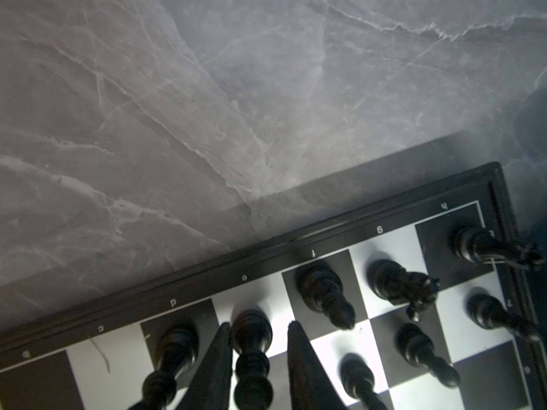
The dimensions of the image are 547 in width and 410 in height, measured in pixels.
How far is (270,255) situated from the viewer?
113 millimetres

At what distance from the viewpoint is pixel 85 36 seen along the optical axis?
0.121 meters

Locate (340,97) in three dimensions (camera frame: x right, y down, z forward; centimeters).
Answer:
(3.9, -5.9, 13.7)

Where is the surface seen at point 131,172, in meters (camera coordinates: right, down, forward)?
(-0.079, -0.017, 0.126)

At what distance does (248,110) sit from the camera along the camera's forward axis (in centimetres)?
13.2

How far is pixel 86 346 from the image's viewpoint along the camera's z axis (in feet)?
0.349

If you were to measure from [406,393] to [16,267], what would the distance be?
21.6cm

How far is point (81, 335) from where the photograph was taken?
106 millimetres

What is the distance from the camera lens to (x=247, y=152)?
0.132m

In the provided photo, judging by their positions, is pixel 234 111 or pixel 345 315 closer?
pixel 345 315

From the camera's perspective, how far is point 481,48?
14.6 centimetres

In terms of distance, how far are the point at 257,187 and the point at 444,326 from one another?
4.68 inches

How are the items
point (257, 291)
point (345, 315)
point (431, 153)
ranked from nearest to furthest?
point (345, 315) < point (257, 291) < point (431, 153)

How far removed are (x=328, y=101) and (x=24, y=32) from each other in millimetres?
169

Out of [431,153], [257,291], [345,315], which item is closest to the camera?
[345,315]

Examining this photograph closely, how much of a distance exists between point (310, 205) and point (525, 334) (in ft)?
0.344

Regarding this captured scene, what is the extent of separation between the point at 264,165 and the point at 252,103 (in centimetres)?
3.4

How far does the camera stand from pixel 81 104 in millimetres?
122

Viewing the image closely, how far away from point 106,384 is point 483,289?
0.193m

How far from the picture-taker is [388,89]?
0.140m

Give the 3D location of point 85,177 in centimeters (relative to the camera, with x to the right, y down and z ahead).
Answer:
(-10.4, -1.4, 12.4)

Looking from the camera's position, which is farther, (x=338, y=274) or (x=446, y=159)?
(x=446, y=159)
